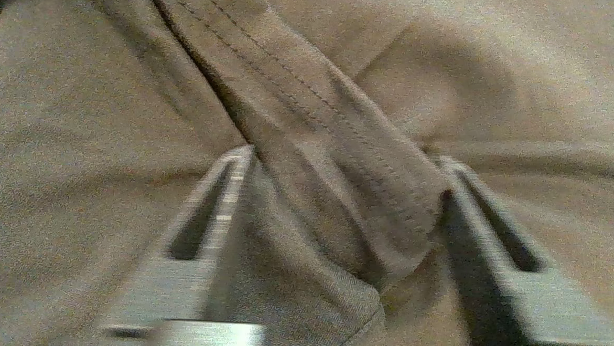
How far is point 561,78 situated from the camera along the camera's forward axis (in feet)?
0.416

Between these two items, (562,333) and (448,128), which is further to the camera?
(448,128)

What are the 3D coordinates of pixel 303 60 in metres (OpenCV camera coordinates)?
(-0.001, -0.037, 0.113)

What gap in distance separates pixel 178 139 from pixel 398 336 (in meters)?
0.104

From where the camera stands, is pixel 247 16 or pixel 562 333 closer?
pixel 562 333

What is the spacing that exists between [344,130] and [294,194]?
2.8 cm

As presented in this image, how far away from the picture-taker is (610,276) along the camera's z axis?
12.3 cm

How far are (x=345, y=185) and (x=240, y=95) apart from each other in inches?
1.84

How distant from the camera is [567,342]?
0.204ft

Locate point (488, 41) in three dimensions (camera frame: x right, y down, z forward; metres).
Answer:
(0.069, -0.050, 0.127)

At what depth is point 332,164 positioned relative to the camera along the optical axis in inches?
4.55

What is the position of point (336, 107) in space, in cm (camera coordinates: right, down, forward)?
(1.0, -2.2, 11.3)

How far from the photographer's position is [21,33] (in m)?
0.112

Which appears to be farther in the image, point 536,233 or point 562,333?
point 536,233

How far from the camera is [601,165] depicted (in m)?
0.123

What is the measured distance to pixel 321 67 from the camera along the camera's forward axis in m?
0.113

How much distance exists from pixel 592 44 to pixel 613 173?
0.052 m

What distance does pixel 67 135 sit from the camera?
0.113 metres

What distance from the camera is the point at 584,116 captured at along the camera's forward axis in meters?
0.125

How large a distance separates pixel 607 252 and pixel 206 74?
6.31 inches
